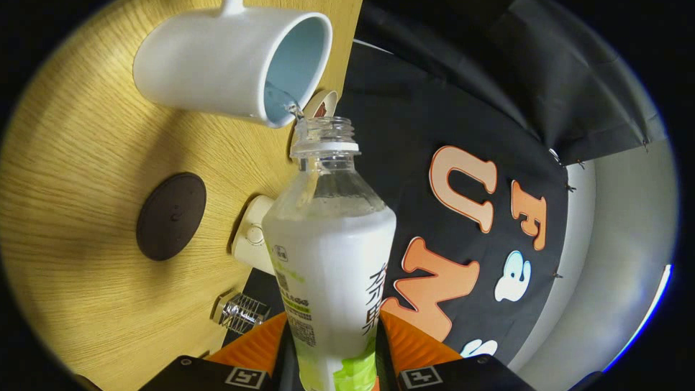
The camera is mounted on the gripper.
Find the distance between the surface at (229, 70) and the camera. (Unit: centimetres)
about 5.5 centimetres

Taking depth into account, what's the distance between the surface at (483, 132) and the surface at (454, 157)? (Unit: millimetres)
about 242 millimetres

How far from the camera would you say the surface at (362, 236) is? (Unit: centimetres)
about 8.0 centimetres

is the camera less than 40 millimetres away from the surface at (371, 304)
no

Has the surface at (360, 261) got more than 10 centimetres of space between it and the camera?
no

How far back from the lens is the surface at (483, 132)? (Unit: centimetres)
about 80.9 centimetres

